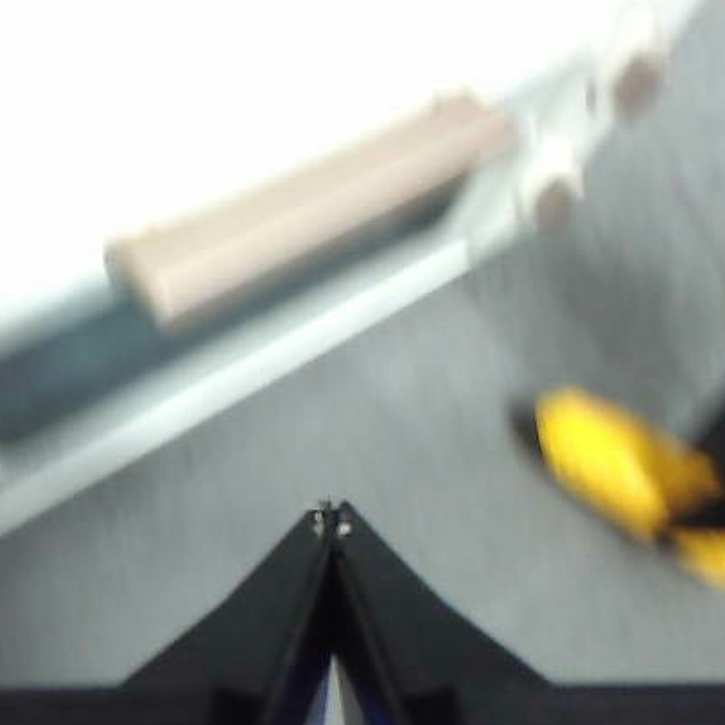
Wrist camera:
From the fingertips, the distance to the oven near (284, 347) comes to 26.0 cm.
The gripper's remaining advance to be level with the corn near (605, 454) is 25.1 cm.
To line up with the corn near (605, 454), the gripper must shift right.
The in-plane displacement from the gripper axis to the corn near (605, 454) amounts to 13.2 cm right and 10.8 cm down.
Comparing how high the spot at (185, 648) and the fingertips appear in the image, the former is lower.
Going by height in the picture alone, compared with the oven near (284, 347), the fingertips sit lower.
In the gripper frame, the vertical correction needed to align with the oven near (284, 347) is 5.4 cm down.
